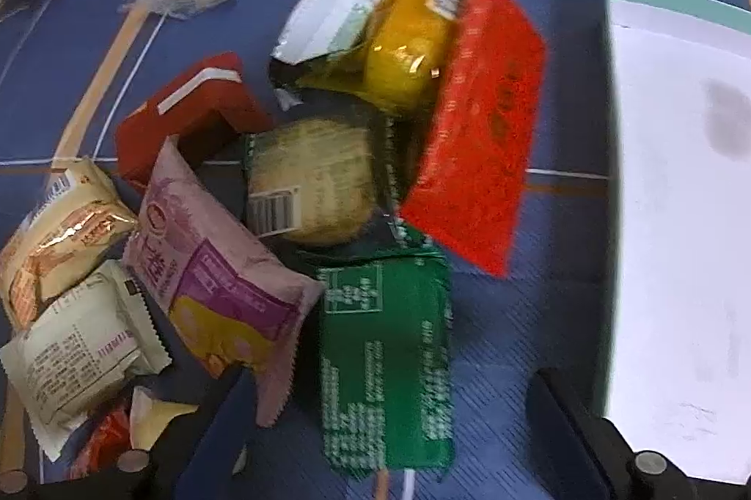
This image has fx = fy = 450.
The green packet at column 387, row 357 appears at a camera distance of 5 inches.
